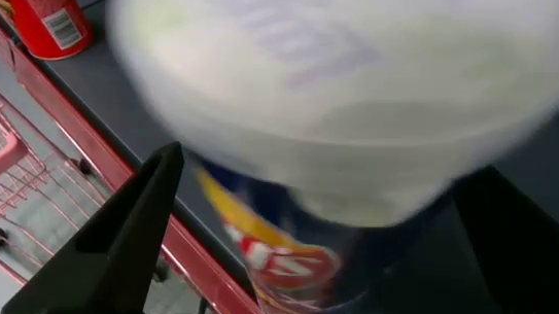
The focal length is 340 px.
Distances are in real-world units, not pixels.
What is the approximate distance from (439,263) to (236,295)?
140 millimetres

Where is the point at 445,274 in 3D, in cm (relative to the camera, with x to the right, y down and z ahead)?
(11.2, 7.9, 22.2)

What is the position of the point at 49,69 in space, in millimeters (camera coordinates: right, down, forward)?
(-233, -89, 349)

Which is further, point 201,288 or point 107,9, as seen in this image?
point 107,9

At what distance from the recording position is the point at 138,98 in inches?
12.63

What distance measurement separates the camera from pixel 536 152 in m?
0.282

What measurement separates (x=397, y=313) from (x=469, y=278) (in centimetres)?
5.7

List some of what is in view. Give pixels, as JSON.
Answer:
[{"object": "pink cart", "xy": [8, 176]}, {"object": "blue canister", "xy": [357, 94]}]

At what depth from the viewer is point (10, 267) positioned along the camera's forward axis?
1132mm

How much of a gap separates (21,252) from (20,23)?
1164 millimetres

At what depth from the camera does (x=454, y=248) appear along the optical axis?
23.2cm

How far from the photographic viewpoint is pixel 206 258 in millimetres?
236

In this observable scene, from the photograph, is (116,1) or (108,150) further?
(116,1)

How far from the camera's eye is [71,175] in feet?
4.311

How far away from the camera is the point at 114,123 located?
304 mm

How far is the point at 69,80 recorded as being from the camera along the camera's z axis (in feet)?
1.102

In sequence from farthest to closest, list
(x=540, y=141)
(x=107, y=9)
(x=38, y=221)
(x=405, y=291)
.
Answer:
(x=38, y=221)
(x=107, y=9)
(x=540, y=141)
(x=405, y=291)

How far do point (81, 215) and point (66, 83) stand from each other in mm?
1084
